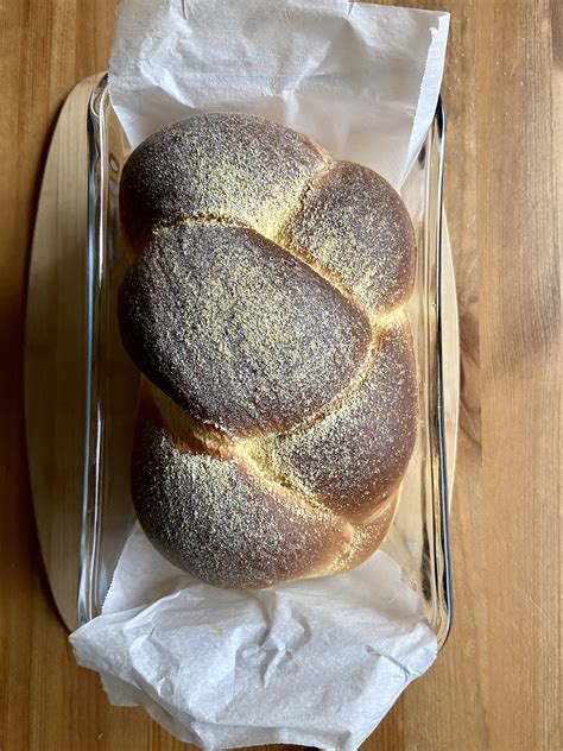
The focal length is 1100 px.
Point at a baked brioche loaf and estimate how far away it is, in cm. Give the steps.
Location: (265, 352)
Edge pixels: (247, 117), (283, 580)
Apparent size = sqrt((283 - 247)^2 + (580 - 117)^2) = 464 px
Actual size ≈ 16.3 cm
Distance from the camera = focal length * actual size / apparent size = 1100 * 16.3 / 464 = 38.6 cm
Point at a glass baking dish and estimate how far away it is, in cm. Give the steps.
Location: (121, 382)
Edge pixels: (88, 305), (444, 472)
Apparent size = sqrt((444 - 88)^2 + (472 - 305)^2) = 393 px
Actual size ≈ 15.5 cm
Distance from the camera = focal length * actual size / apparent size = 1100 * 15.5 / 393 = 43.4 cm
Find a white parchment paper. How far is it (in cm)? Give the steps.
Location: (259, 651)
Edge pixels: (74, 644), (434, 658)
Apparent size = sqrt((434 - 74)^2 + (658 - 644)^2) = 360 px
Actual size ≈ 13.4 cm
Distance from the camera = focal length * actual size / apparent size = 1100 * 13.4 / 360 = 40.9 cm
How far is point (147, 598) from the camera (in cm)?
43.8
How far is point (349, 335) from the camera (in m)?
0.38
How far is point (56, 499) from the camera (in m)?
0.47
